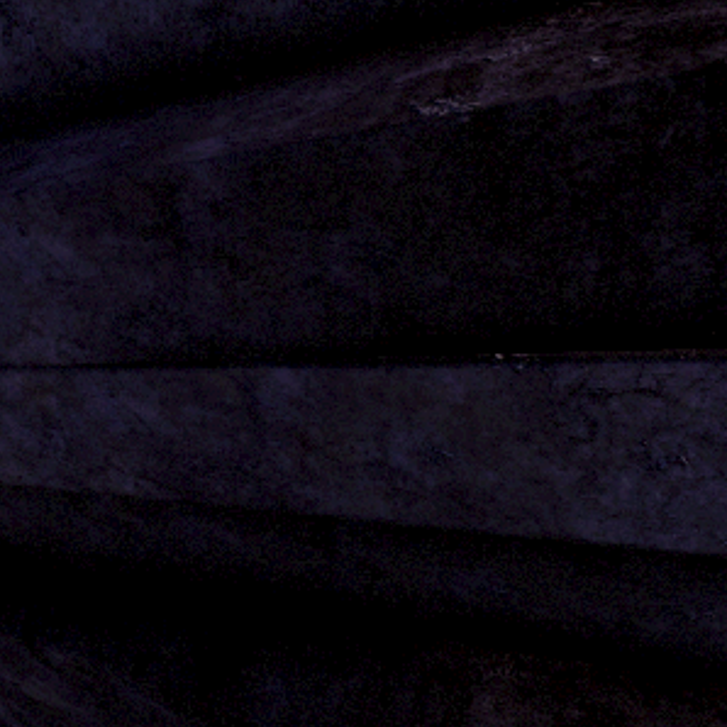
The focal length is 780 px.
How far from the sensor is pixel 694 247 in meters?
0.84

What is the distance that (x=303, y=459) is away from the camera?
1194mm

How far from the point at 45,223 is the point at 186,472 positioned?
0.47m

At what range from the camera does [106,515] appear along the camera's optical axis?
153cm

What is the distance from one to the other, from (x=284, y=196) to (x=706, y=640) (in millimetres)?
867

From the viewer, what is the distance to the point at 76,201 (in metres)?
1.07

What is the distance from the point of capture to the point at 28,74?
1.53 metres

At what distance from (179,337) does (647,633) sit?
83cm

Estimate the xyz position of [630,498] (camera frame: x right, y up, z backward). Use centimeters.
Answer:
(33, -18, -102)

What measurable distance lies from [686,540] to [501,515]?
0.24 metres

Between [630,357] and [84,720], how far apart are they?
1.73 metres

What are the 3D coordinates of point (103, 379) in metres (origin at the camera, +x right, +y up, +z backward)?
(-0.43, -0.03, -1.26)

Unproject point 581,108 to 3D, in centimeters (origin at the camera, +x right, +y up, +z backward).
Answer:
(21, 24, -80)

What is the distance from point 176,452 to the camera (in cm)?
130

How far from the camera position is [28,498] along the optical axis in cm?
160

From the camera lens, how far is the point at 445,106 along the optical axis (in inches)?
34.6

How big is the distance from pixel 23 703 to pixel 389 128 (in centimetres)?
189

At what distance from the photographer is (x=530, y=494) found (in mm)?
1071
